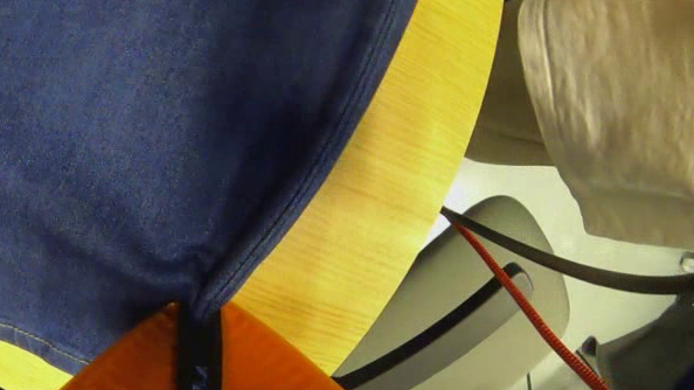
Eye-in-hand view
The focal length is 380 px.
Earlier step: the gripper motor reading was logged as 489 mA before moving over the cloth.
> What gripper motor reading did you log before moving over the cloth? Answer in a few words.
It was 489 mA
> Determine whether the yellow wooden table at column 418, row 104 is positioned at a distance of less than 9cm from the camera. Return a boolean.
False
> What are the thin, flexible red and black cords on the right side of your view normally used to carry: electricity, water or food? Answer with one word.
Electricity
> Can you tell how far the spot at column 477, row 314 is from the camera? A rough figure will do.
29cm
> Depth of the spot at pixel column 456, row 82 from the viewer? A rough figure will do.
15cm
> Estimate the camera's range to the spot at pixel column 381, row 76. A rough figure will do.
14cm
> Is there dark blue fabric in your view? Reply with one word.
Yes
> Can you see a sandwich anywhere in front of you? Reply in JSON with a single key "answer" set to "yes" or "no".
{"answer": "no"}
